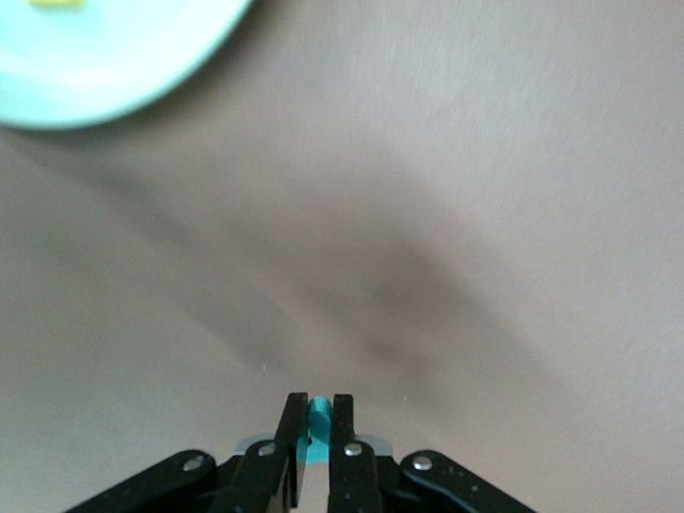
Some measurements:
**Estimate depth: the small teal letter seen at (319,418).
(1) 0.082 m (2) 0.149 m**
2

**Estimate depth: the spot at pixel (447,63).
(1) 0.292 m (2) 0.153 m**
2

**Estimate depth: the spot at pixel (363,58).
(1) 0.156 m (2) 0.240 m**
1

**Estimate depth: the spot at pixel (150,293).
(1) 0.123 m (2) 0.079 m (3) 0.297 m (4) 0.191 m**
4

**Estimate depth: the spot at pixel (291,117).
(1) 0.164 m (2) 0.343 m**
1

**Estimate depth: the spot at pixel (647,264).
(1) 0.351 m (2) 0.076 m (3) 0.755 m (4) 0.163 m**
4

